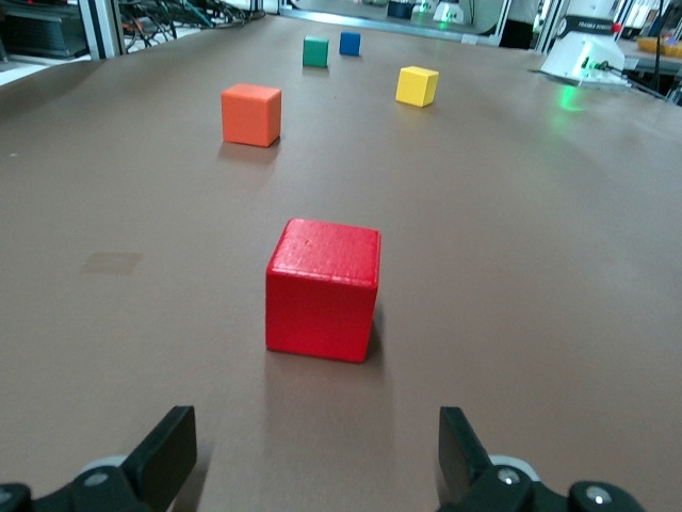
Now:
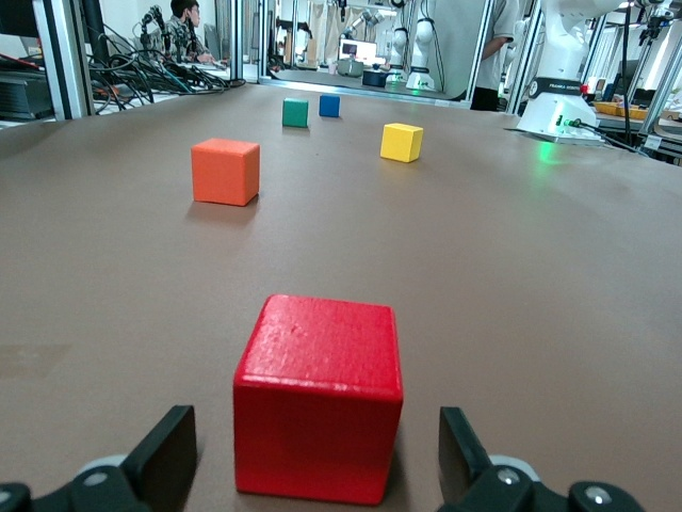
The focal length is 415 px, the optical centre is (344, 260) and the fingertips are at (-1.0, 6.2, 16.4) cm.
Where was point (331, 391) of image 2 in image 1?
[330, 280]
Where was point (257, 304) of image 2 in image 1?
[279, 228]
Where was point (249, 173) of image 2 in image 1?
[272, 117]
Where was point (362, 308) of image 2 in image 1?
[357, 230]
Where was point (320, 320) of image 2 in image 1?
[325, 237]
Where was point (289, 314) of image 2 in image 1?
[304, 232]
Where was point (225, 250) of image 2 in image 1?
[252, 185]
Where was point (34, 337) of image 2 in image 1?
[116, 248]
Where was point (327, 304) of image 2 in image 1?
[331, 226]
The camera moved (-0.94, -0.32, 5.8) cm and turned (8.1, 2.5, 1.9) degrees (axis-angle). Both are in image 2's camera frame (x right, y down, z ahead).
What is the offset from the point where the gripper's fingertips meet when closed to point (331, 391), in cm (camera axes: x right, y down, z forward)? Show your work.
Match in image 1: (330, 280)
Lens distortion: small
With the camera's turn undone = (330, 280) rotated by (-8.1, -2.5, -1.9) degrees = (313, 341)
Parallax in y = 341 - 391 = -50 px
Pixels from centre = 341 - 260 = 81 px
Depth = (focal length * move down - pixels from centre * move ahead) / parallax = (415 * (-0.32) - 81 * 5.8) / (-50) = (-132.8 - 469.8) / (-50) = -602.6 / (-50) = 12.1 cm
Right of the camera = (x - centre x) * depth / focal length = (331 - 344) * 12.1 / 415 = -0.4 cm
Down from the camera = (y - centre y) * depth / focal length = (391 - 260) * 12.1 / 415 = 3.8 cm
From the fingertips = (right, down, depth) - fingertips = (-0.4, 3.8, 12.1) - (-1.0, 6.2, 16.4) = (0.6, -2.4, -4.3) cm
Between the fingers? no
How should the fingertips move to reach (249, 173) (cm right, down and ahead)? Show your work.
Match in image 1: (272, 117)
Lens distortion: small
With the camera's turn undone = (272, 117) rotated by (-8.1, -2.5, -1.9) degrees = (253, 182)
Parallax in y = 182 - 173 = 9 px, too small to triangulate
Estimated depth ≈ 38.0 cm
Right of the camera = (x - centre x) * depth / focal length = (249 - 344) * 38.0 / 415 = -8.7 cm
Down from the camera = (y - centre y) * depth / focal length = (173 - 260) * 38.0 / 415 = -8.0 cm
From the fingertips = (right, down, depth) - fingertips = (-8.7, -8.0, 38.0) - (-1.0, 6.2, 16.4) = (-7.7, -14.2, 21.6) cm
Between the fingers? no
